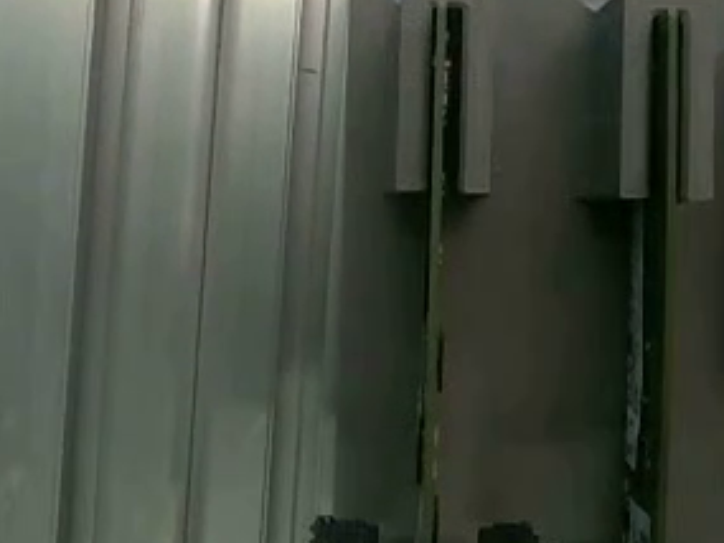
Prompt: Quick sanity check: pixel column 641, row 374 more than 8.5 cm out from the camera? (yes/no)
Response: Yes.

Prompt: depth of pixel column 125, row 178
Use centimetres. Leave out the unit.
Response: 19.1

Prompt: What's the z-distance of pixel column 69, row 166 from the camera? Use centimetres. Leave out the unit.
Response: 19.1

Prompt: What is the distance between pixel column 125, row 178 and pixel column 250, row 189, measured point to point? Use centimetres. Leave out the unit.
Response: 2.4

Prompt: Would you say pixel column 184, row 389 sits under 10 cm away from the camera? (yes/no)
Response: No.

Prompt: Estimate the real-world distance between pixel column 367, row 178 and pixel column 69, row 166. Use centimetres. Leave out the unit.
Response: 5.7

